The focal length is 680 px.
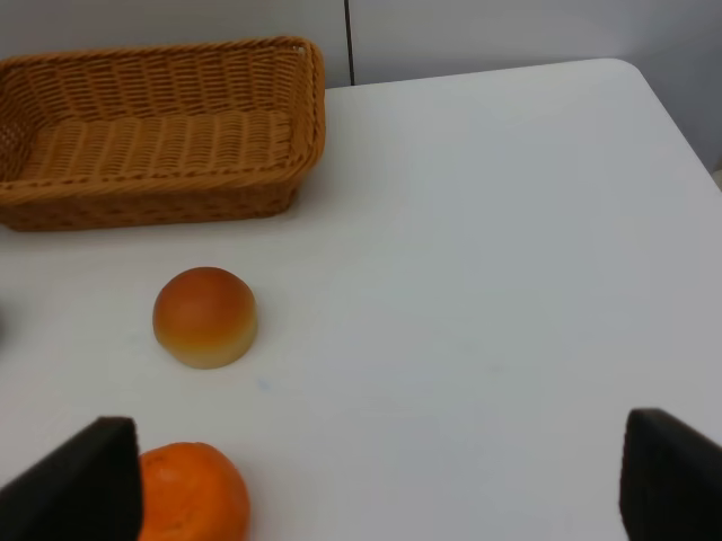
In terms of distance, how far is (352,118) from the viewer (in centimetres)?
63.2

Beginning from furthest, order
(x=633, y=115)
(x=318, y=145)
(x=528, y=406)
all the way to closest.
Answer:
(x=633, y=115)
(x=318, y=145)
(x=528, y=406)

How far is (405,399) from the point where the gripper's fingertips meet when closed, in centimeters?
31.4

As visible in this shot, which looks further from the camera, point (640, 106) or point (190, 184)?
point (640, 106)

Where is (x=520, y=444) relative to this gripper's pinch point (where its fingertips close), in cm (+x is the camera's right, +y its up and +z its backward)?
(9.1, -6.9, -28.3)

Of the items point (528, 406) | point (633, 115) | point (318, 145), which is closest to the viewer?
point (528, 406)

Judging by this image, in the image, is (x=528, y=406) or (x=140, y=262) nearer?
(x=528, y=406)

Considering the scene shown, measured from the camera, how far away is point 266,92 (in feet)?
2.062

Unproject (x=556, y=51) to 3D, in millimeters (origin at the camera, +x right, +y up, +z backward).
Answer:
(193, 218, -667)

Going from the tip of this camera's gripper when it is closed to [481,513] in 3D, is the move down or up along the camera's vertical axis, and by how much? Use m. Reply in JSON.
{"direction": "down", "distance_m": 0.101}

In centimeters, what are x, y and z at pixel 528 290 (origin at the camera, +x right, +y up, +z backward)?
(12.0, -1.0, -48.0)

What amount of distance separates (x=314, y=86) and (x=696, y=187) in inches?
12.25

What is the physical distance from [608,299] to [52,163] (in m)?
0.482

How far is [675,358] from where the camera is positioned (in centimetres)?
43.4

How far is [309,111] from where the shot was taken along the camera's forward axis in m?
0.529

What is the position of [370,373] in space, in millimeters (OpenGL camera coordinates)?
(8, -64, -443)

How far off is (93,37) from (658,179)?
0.512m

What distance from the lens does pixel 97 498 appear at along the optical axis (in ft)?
0.337

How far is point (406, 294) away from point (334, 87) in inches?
11.52

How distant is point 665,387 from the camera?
1.382 feet

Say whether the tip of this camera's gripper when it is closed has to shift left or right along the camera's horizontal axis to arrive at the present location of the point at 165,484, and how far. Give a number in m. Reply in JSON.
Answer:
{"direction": "left", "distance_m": 0.102}

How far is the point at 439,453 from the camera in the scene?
0.403m

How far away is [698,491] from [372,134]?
1.782 feet

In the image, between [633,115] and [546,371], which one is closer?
[546,371]

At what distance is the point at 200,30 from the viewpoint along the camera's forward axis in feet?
2.074

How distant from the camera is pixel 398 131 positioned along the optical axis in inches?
24.19

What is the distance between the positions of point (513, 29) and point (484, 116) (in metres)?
0.098
